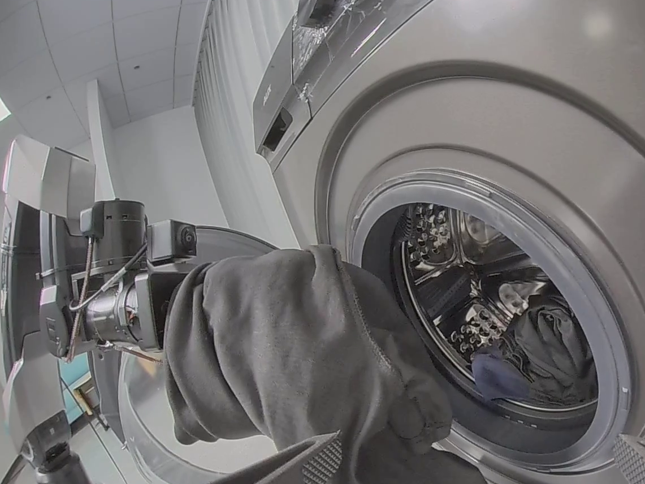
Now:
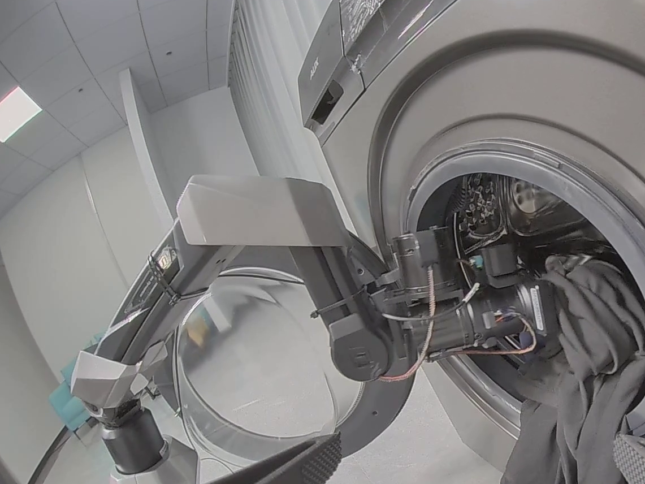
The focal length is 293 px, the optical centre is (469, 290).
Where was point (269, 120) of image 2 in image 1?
[230, 142]
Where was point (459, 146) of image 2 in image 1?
[399, 176]
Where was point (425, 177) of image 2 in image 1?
[368, 206]
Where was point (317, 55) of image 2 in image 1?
[270, 82]
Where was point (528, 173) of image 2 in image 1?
[463, 203]
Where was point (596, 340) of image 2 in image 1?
[543, 367]
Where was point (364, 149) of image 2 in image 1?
[312, 177]
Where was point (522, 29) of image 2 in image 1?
[455, 60]
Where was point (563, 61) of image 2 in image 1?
[494, 92]
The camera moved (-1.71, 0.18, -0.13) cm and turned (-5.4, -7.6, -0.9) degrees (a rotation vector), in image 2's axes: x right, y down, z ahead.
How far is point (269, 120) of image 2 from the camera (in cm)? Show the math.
Same point in image 1: (230, 142)
Lens distortion: too large to triangulate
Depth by eye ≈ 192.5 cm
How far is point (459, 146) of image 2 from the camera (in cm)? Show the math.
Same point in image 1: (399, 176)
Lens distortion: too large to triangulate
Depth by eye ≈ 21.5 cm
